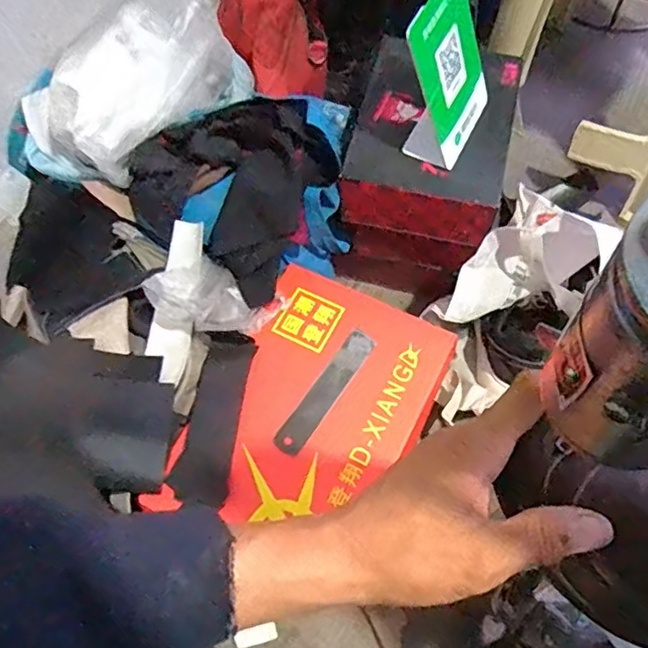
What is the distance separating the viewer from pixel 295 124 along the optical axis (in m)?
0.668

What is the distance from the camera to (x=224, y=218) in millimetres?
678

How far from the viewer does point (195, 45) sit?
706 mm

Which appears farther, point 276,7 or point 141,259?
point 276,7

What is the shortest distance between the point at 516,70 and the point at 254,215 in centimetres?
34.0

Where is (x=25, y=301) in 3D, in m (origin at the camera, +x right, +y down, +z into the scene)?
(-0.345, -0.026, 0.711)

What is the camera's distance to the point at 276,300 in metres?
0.684

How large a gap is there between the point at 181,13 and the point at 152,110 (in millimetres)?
120

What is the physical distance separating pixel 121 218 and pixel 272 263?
189mm

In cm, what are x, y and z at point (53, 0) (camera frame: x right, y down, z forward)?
(-30.4, -36.4, 69.7)

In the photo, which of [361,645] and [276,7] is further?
[276,7]

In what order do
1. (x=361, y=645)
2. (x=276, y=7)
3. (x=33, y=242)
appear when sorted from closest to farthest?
(x=361, y=645)
(x=33, y=242)
(x=276, y=7)

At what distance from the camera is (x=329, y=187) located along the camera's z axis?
2.118 feet

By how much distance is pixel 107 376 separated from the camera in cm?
64.6

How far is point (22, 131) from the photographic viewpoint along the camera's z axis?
73.1 cm

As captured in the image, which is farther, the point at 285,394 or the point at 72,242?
the point at 72,242

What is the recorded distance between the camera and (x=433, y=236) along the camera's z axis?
68.2 centimetres

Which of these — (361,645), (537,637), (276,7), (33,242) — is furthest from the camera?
(276,7)

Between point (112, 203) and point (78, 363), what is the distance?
7.51 inches

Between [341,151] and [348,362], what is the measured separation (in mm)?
232

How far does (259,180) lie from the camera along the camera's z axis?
674 mm

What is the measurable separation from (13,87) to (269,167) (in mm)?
313

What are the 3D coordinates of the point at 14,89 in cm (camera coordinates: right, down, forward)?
(-35.5, -27.0, 71.3)
